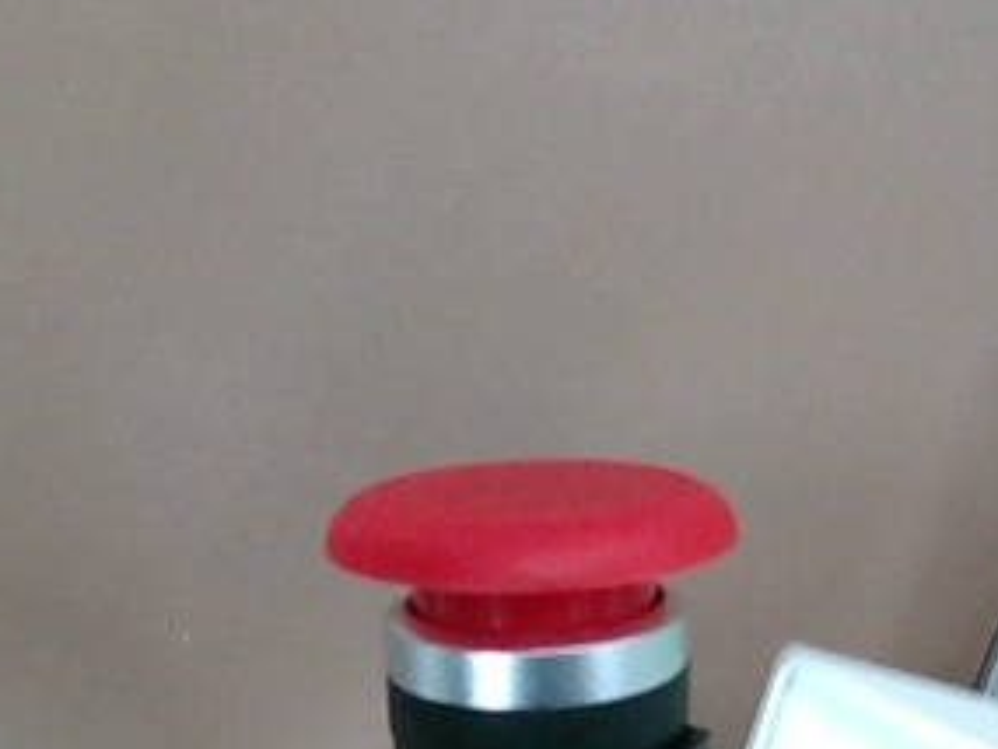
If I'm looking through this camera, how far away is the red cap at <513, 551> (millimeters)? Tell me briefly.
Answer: Approximately 122 mm.
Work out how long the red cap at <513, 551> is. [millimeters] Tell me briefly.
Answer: close to 38 mm
